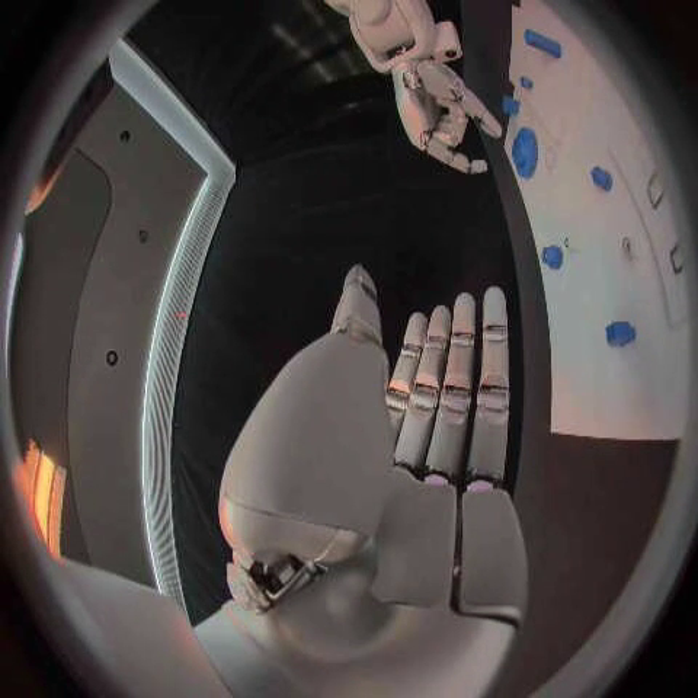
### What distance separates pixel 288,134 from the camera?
102 cm.

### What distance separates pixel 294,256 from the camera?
79 cm.

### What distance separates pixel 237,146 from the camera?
108 cm.

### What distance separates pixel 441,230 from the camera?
61 cm.

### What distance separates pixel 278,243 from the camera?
85 cm.

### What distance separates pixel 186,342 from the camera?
91 cm.

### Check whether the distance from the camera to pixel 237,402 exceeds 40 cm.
Yep.

